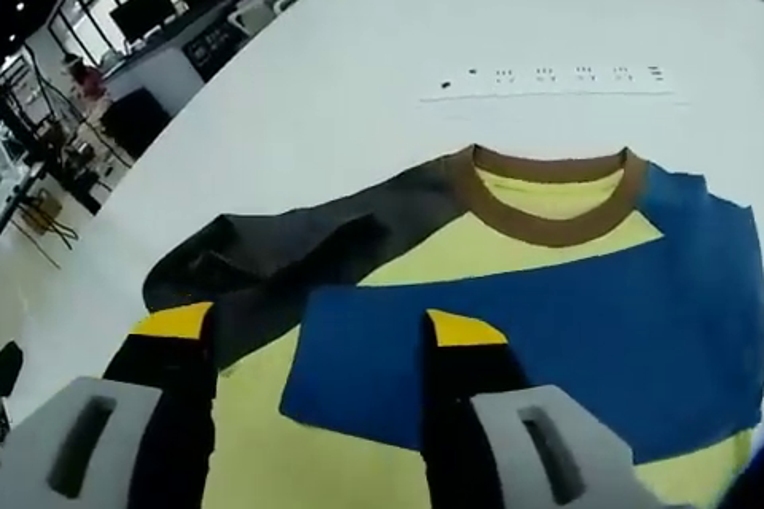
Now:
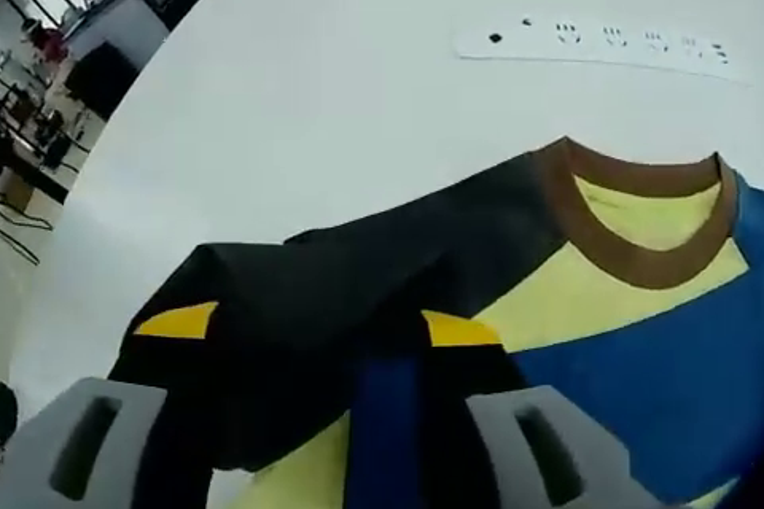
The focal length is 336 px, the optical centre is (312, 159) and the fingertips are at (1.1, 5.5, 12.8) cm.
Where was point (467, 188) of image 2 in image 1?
[397, 180]
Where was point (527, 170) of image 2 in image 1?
[440, 168]
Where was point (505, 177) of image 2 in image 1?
[423, 172]
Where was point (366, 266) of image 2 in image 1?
[322, 225]
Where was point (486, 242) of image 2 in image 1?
[403, 213]
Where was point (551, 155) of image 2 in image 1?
[461, 157]
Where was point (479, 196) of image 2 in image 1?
[404, 185]
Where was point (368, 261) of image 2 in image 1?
[324, 223]
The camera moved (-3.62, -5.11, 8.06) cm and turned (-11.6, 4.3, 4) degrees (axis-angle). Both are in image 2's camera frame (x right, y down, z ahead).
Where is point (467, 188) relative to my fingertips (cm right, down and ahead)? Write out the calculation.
In image 1: (397, 180)
Lens distortion: too large to triangulate
Depth by eye ~ 15.6 cm
Right of the camera ~ 7.7 cm
Down from the camera ~ 1.4 cm
From the fingertips = (right, down, depth) - fingertips = (7.7, 1.4, 15.6) - (1.1, 5.5, 12.8) = (6.6, -4.1, 2.8) cm
Between the fingers? no
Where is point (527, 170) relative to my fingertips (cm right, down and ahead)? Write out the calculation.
In image 1: (440, 168)
Lens distortion: too large to triangulate
Depth by eye ~ 14.3 cm
Right of the camera ~ 10.7 cm
Down from the camera ~ 0.6 cm
From the fingertips = (right, down, depth) - fingertips = (10.7, 0.6, 14.3) - (1.1, 5.5, 12.8) = (9.6, -4.9, 1.5) cm
Between the fingers? no
